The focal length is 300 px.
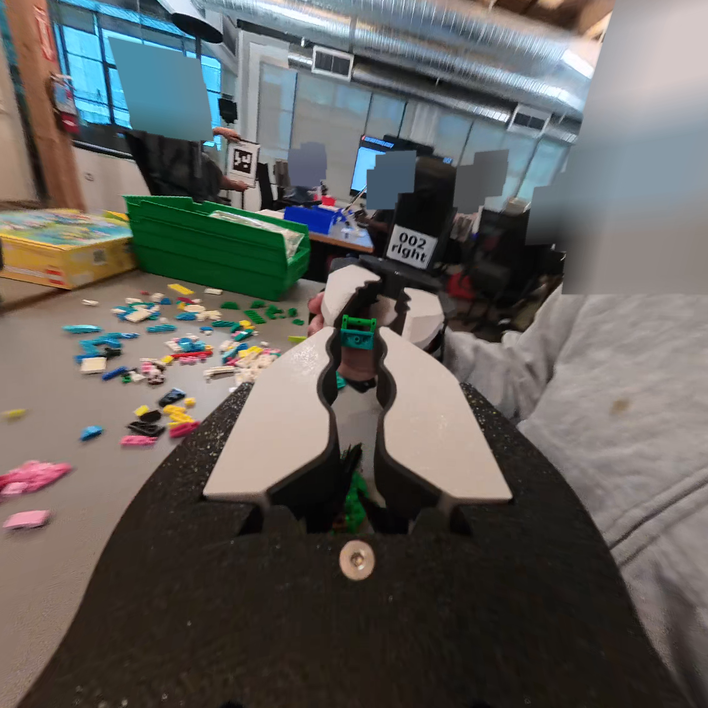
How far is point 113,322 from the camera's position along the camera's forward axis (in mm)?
390

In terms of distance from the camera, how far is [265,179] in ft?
10.374

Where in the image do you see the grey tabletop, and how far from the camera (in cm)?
[57, 383], 27.6 cm

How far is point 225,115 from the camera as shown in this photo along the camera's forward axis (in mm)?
4689

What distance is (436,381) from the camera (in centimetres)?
9.5

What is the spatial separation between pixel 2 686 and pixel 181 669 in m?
0.179

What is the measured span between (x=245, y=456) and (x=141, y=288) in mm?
557

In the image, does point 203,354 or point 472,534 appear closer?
point 472,534

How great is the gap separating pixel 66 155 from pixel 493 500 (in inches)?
159.16

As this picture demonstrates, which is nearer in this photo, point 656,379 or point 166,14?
point 656,379

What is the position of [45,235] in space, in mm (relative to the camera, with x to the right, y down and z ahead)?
(-462, -178, 446)

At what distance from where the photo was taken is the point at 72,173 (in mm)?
2716

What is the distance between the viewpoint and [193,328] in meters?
0.419

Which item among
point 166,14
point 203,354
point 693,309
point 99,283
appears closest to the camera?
point 693,309

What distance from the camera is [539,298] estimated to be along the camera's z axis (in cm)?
291.7

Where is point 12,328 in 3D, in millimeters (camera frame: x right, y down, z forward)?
(-383, -29, 333)

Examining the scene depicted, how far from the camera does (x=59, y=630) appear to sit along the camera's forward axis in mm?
141
